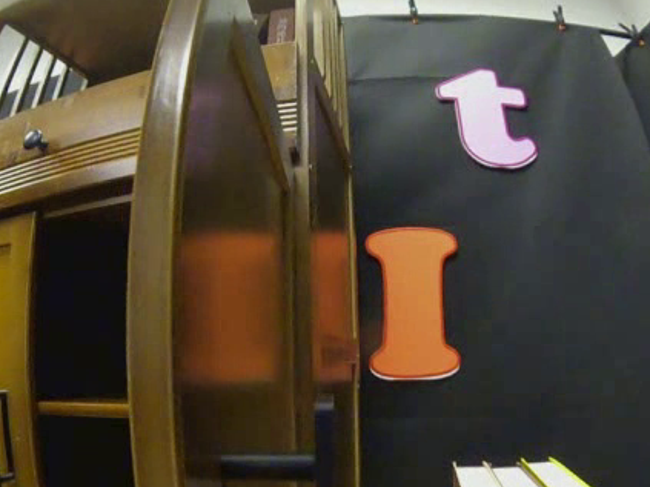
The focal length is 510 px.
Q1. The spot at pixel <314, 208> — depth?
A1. 44.7 cm.

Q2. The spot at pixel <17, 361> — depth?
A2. 43.7 cm.

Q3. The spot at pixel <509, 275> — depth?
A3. 90.9 cm.

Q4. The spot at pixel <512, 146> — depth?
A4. 99.4 cm.

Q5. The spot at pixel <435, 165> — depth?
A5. 100.3 cm.

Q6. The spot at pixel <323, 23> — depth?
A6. 65.9 cm.

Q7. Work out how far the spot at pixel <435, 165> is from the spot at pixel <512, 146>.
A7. 17.8 cm.

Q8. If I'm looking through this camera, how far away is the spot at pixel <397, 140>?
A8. 103.2 cm.

